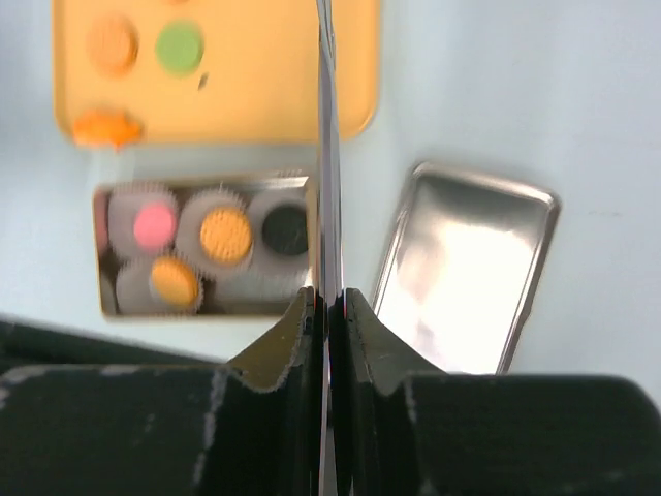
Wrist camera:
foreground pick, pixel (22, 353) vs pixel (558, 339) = Pixel (558, 339).
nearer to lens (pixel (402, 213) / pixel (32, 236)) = Pixel (402, 213).
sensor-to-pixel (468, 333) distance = 33.9 centimeters.
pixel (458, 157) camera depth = 33.1 centimeters.
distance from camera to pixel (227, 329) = 37.4 centimeters.
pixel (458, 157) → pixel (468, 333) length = 14.6 centimeters.
